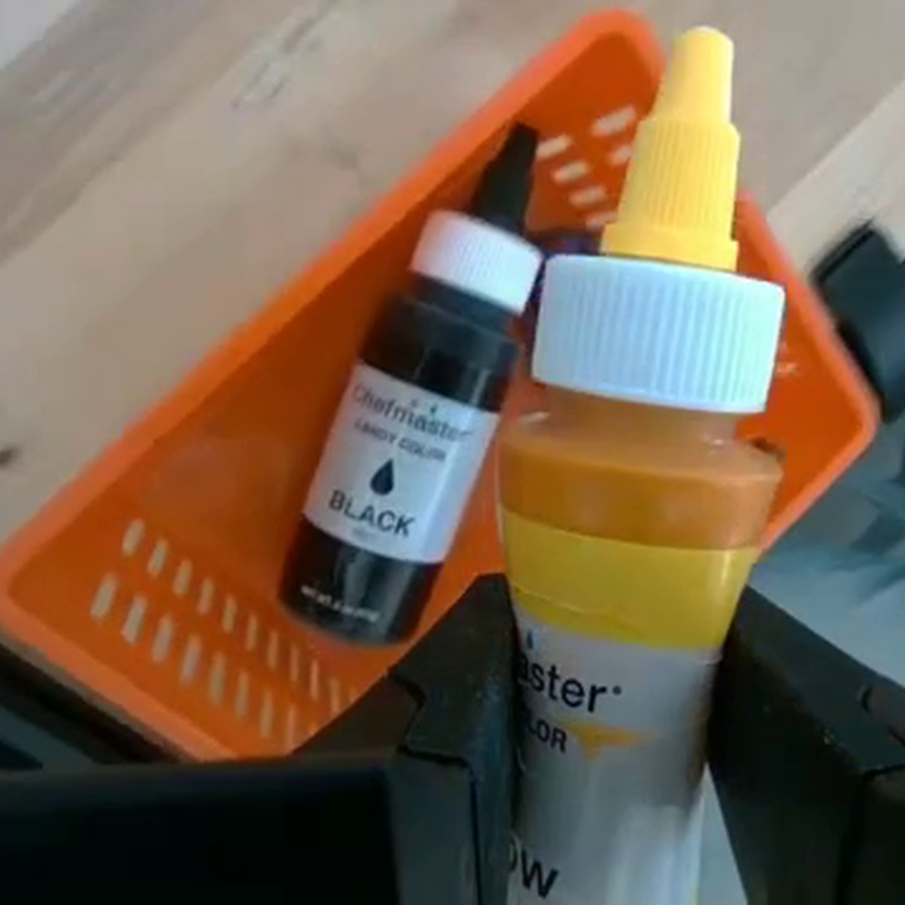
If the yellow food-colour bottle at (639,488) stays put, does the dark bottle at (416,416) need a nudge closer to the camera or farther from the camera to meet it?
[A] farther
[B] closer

B

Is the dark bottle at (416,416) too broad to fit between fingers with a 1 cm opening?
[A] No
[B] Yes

B

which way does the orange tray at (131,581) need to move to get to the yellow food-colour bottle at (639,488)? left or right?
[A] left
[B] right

B

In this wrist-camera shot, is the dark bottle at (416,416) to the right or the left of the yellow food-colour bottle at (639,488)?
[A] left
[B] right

A

